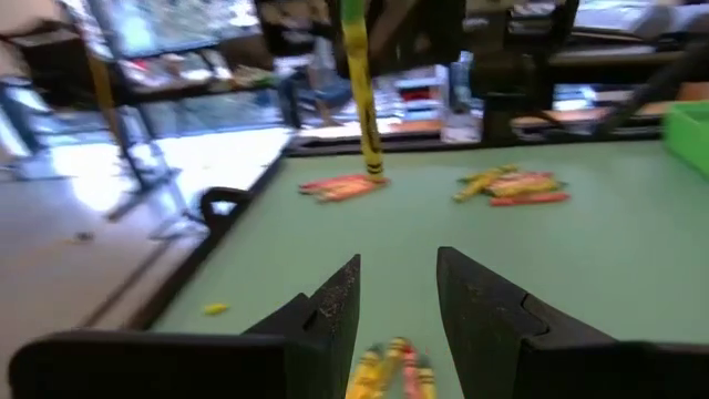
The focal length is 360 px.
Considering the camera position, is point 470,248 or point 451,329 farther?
point 470,248

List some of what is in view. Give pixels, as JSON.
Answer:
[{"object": "held crayon", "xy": [362, 105]}]

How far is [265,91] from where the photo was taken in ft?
5.88

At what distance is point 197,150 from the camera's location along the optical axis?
3.34m

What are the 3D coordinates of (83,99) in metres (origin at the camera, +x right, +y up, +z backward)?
(-1.472, 0.559, -1.905)

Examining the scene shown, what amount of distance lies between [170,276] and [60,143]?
4007mm

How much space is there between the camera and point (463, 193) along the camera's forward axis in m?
0.46

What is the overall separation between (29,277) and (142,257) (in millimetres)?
634

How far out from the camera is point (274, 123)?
334.5cm

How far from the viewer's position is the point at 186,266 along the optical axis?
0.40 meters

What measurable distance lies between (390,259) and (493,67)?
0.32m

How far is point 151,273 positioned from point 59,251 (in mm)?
820

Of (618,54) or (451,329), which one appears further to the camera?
(618,54)

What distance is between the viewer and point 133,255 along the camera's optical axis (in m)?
2.02

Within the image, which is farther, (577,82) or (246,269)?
(577,82)

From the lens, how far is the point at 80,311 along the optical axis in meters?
1.67

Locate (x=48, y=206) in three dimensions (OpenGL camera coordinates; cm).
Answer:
(-240.6, -2.7, -275.7)

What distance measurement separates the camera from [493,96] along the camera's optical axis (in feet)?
1.76
